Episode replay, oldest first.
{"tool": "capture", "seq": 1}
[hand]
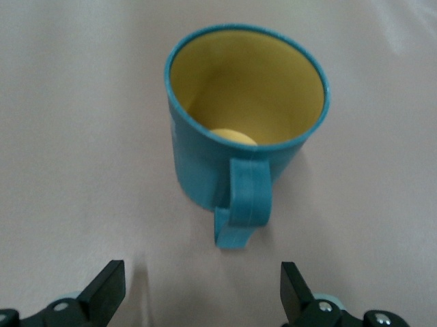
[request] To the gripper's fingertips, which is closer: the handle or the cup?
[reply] The handle
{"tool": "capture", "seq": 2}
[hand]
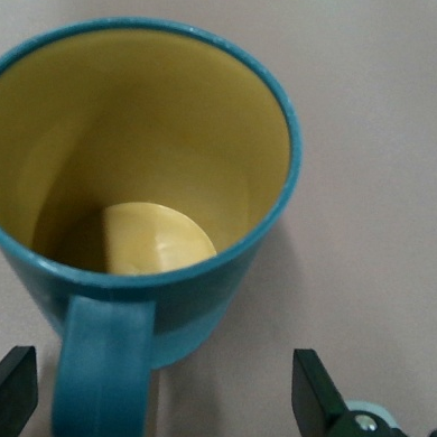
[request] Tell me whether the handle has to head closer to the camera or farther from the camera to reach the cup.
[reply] Farther
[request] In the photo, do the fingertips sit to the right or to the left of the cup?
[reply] Right
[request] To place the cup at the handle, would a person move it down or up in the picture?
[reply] Down
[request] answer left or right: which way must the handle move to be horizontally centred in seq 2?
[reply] Right
